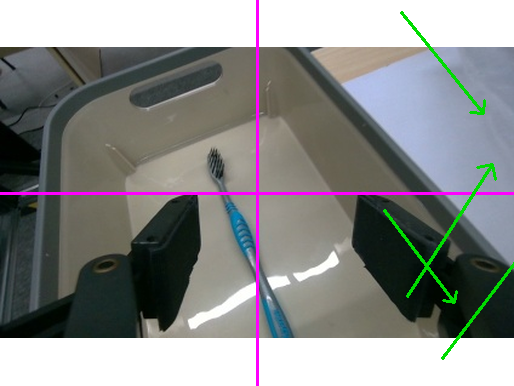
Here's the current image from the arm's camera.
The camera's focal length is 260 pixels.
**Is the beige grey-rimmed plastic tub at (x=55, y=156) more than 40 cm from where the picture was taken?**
no

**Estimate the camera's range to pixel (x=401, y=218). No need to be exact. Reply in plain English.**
It's about 8 cm away.

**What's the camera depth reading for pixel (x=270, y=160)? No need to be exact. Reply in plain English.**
About 25 cm.

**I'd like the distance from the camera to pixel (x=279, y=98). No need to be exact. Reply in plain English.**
Looks like 25 cm.

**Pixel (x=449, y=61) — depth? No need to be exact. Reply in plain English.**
Roughly 28 cm from the viewpoint.

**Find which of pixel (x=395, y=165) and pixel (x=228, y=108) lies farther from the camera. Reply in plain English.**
It's pixel (x=228, y=108).

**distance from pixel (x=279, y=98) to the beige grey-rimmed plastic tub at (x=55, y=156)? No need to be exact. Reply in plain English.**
roughly 19 cm

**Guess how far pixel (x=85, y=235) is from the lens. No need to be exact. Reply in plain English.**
It's 17 cm away.

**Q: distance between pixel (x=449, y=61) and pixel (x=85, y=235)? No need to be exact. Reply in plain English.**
The distance is about 38 cm.

